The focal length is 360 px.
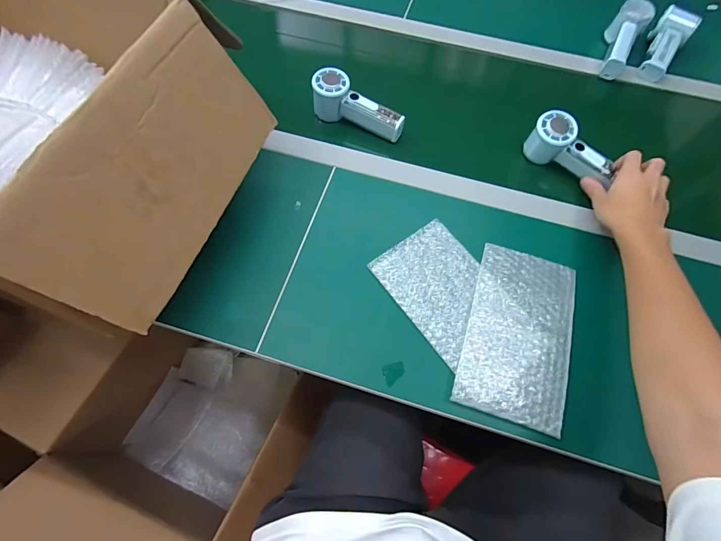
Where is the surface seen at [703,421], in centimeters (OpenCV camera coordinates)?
(25.7, 11.3, 27.3)

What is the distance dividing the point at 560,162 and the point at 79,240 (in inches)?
24.07

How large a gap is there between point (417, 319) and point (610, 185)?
320 mm

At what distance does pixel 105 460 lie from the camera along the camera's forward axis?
86.9 cm

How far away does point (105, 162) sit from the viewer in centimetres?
32.5

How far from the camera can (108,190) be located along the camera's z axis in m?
0.331

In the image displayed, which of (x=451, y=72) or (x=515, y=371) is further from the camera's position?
(x=451, y=72)

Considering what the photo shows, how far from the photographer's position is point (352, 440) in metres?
0.445

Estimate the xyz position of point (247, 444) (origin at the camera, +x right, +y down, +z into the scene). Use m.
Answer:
(-0.299, 0.464, 0.973)

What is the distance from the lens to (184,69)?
1.215 ft

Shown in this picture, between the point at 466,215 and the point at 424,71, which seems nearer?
the point at 466,215

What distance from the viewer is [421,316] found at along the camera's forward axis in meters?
0.458

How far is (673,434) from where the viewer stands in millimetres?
285

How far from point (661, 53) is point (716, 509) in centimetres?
72.7

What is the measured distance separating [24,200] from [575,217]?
613mm

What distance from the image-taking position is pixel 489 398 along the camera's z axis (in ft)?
1.332

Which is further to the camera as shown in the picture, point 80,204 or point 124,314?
point 124,314

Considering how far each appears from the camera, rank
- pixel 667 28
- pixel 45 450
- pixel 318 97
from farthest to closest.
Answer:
pixel 45 450 > pixel 667 28 > pixel 318 97

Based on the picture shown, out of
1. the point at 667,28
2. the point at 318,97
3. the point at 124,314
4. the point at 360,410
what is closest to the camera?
the point at 124,314

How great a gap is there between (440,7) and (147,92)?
1.066 metres

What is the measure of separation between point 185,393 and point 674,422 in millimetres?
1075

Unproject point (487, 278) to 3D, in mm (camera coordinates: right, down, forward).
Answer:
(164, 11, 471)

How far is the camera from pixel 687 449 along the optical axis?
0.271m
